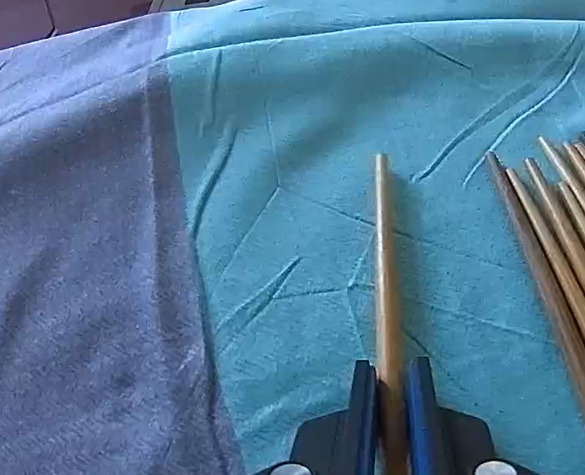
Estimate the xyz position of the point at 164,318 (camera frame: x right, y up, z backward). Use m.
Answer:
(-0.036, -0.022, -0.142)

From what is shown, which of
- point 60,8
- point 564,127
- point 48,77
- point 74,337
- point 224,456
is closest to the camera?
point 224,456

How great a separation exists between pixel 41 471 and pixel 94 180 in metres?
0.098

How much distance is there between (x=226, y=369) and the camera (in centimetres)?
13.2

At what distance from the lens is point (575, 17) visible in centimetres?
22.9

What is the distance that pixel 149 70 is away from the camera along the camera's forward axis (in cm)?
19.7

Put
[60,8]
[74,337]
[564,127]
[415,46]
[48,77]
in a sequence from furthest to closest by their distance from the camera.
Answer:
[60,8] → [48,77] → [415,46] → [564,127] → [74,337]

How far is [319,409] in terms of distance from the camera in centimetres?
12.3

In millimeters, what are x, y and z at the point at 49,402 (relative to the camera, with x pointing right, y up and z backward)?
(-69, -44, -128)

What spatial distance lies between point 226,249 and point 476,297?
74 millimetres

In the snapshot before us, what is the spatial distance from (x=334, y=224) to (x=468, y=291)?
45 mm

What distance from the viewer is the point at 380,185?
163 millimetres

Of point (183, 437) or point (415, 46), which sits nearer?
point (183, 437)

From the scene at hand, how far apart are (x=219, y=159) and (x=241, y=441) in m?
0.095

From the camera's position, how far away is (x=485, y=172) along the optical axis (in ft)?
0.553

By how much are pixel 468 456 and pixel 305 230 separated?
90 mm

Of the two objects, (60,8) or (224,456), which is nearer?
(224,456)

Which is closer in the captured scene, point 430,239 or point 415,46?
point 430,239

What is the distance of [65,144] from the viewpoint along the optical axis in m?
0.182

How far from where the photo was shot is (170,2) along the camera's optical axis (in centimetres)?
182.9

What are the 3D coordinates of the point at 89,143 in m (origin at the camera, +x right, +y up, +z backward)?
(-0.077, 0.034, -0.181)

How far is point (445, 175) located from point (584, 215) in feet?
0.161

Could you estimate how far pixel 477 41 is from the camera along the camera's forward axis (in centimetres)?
20.9
